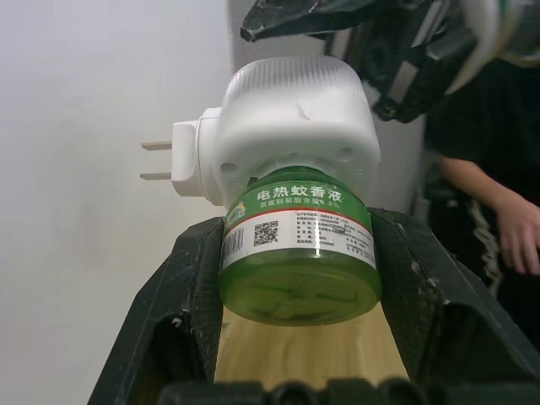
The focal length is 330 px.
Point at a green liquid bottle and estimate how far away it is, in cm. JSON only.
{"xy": [299, 267], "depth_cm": 7.1}
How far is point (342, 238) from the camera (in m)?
0.074
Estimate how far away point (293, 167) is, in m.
0.093
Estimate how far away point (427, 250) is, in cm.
7.0
